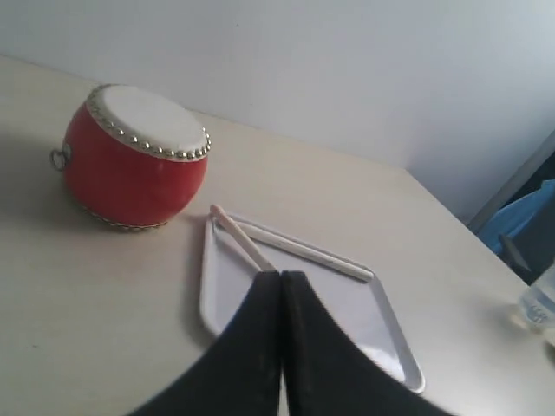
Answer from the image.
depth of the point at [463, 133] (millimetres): 1142
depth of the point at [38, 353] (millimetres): 293
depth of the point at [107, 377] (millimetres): 303
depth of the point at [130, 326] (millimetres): 344
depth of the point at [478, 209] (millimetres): 1481
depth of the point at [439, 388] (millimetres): 473
